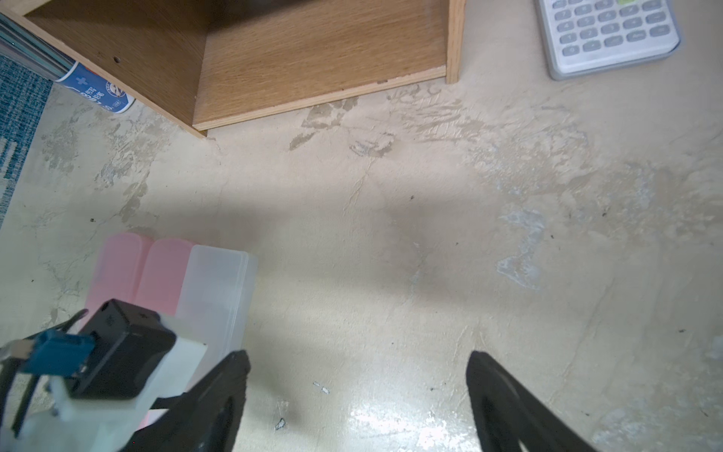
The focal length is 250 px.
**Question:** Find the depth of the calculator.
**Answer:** About 20.8 cm.

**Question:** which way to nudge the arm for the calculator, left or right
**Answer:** Right.

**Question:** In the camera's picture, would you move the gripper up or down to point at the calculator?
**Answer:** Up.

